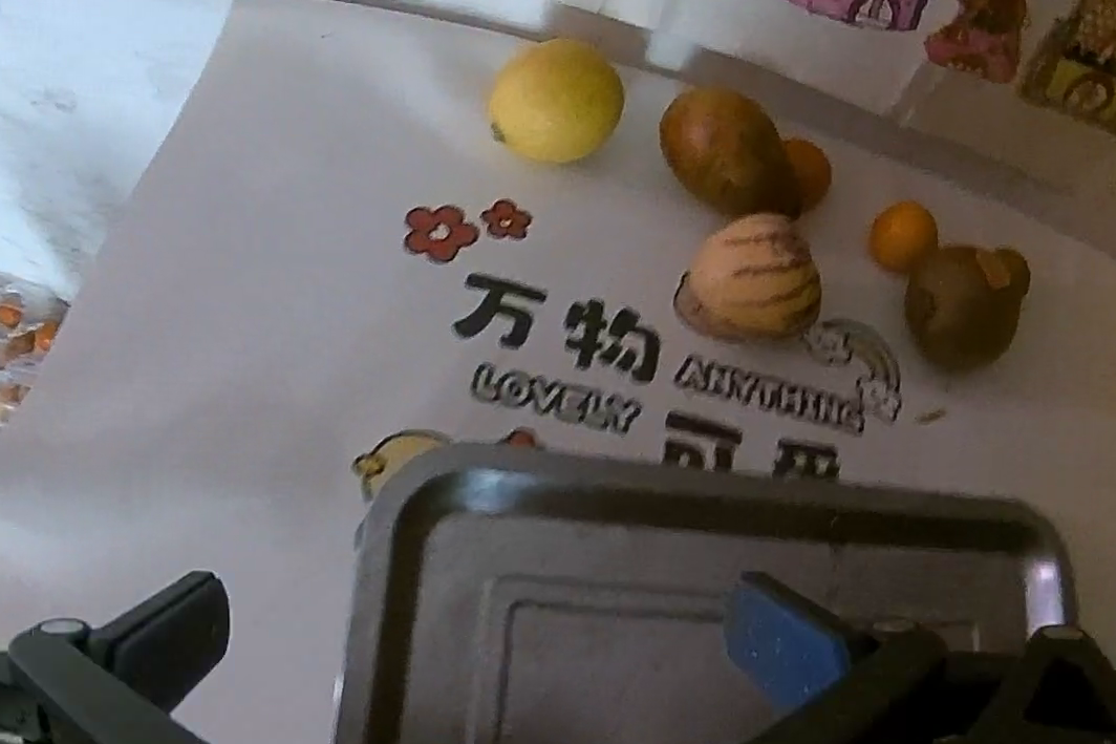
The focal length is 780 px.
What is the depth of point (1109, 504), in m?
0.30
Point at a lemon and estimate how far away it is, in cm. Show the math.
Position in the image: (554, 102)
Edges: (508, 62), (603, 142)
Size in the image = √((603 − 508)² + (142 − 62)²) = 124 px
Physical size ≈ 5.5 cm
Distance = focal length × physical size / size in the image = 780 × 5.5 / 124 = 34.6 cm
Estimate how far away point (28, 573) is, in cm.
25.8
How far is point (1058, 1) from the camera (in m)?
0.25
